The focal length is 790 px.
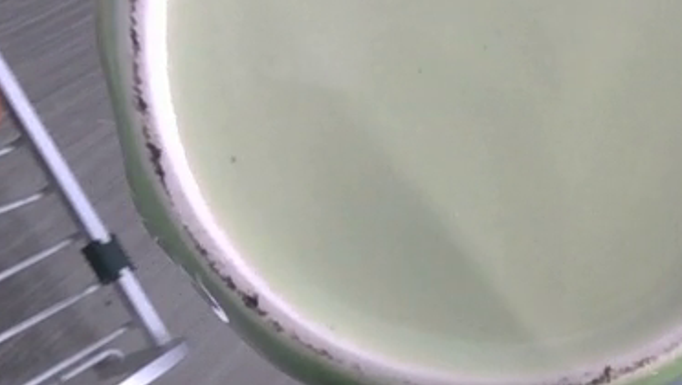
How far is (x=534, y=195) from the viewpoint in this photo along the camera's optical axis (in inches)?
2.94

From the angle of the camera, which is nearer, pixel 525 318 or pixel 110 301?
pixel 525 318

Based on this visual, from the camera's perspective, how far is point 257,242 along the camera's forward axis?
0.08 meters

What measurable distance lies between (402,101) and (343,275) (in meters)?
0.02

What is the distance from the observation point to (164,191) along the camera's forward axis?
0.08 m

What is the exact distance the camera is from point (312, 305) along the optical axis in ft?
0.26

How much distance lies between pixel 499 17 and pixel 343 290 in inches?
1.18

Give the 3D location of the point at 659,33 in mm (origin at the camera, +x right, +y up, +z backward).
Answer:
(30, 15, -72)

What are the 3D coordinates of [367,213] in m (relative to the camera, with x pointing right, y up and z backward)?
(0.003, -0.002, -0.078)

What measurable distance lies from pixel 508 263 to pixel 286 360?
0.080 feet

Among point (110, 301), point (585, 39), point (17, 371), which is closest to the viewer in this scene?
point (585, 39)

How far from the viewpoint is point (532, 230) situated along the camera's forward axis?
7.5 centimetres

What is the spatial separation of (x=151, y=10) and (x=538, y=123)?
0.122 feet

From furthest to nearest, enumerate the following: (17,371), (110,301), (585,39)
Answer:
(110,301), (17,371), (585,39)

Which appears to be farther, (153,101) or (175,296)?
(175,296)

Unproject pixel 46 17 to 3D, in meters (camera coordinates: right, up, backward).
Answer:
(-0.151, 0.090, -0.461)

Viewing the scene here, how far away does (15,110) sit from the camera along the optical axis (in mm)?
368

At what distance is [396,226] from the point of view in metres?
0.08

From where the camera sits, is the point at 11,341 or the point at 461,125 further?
the point at 11,341

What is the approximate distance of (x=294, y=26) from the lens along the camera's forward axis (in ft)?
0.25

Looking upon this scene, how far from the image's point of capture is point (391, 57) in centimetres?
7.6
